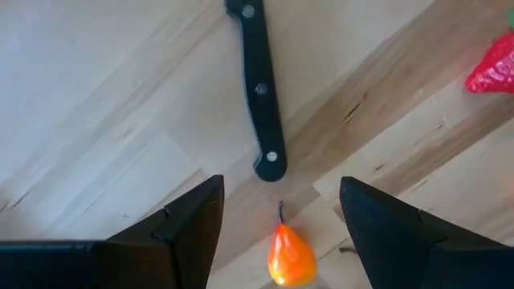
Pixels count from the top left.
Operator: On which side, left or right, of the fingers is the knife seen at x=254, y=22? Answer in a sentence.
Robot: The lateral correction needed for the knife seen at x=254, y=22 is to the left.
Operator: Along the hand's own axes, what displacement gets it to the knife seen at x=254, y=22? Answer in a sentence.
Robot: The gripper should go 1.3 cm to the left, 7.0 cm up and 5.7 cm forward.
